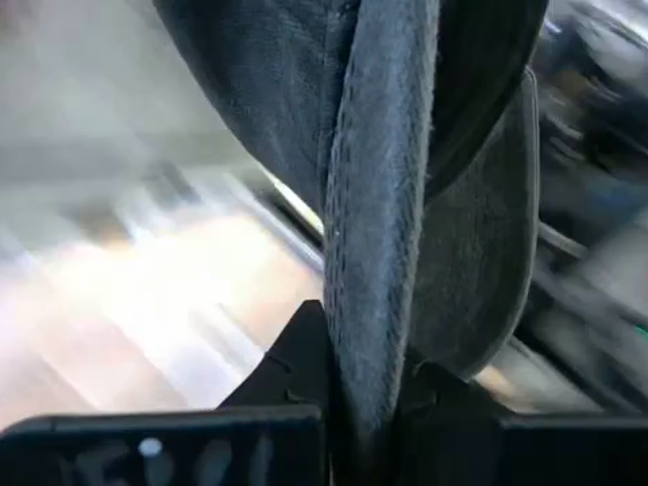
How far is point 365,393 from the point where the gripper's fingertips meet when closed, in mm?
36

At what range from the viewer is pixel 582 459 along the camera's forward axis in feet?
0.12

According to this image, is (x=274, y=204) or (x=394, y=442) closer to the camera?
(x=394, y=442)

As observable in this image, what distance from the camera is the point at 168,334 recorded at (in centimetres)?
50.5

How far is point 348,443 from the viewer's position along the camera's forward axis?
0.07 meters

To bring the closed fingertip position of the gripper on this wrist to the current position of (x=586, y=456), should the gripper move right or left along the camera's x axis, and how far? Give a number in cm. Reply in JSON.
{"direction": "right", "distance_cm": 1.9}

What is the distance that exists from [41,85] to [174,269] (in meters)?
2.23

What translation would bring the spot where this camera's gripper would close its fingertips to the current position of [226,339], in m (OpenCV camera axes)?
(-0.128, 0.101, 0.434)

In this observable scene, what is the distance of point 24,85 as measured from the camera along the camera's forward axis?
2133mm

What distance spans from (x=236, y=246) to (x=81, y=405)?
13.22 inches

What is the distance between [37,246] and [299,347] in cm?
53.7

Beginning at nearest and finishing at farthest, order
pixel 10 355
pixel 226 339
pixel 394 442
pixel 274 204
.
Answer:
pixel 394 442 < pixel 10 355 < pixel 226 339 < pixel 274 204

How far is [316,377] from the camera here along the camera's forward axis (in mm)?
68

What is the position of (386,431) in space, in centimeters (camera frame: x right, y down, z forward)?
(1.0, 3.0, 6.9)

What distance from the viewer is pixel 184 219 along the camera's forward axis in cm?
66.9

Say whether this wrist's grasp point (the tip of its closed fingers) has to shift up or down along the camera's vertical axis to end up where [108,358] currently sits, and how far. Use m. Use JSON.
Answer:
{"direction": "down", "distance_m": 0.102}

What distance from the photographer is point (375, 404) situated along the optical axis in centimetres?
7.2

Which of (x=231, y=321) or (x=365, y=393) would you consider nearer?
(x=365, y=393)

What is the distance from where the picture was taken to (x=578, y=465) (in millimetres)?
38

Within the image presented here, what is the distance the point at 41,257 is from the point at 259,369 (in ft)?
1.74

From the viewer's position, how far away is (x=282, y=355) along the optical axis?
7.5 centimetres

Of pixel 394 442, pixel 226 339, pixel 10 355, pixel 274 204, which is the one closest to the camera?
pixel 394 442

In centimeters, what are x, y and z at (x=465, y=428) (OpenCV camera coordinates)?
(1.5, 2.0, 4.8)

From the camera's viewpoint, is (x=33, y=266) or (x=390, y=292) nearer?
(x=390, y=292)

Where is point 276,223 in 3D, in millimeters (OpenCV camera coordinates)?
(-88, -35, 788)

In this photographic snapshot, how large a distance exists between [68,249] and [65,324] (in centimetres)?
11.3
